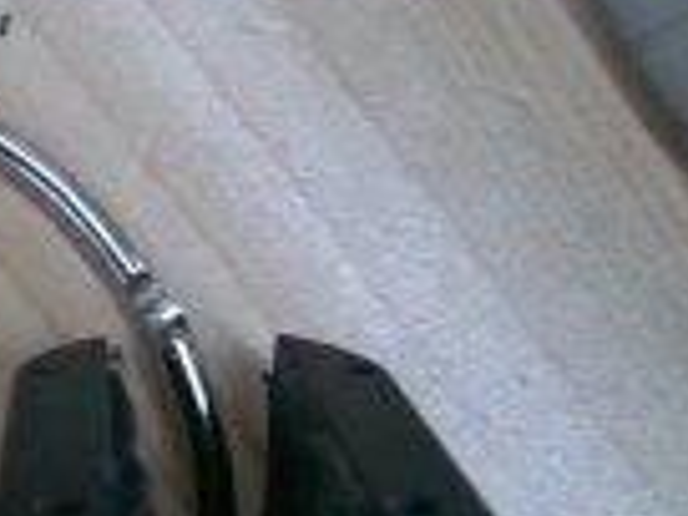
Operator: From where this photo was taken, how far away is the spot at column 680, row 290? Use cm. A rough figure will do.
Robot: 13
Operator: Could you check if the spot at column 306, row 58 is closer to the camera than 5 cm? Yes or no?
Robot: no
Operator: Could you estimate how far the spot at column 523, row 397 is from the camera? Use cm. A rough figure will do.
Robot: 12
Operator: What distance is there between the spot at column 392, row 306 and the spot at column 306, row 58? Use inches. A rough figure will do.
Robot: 1
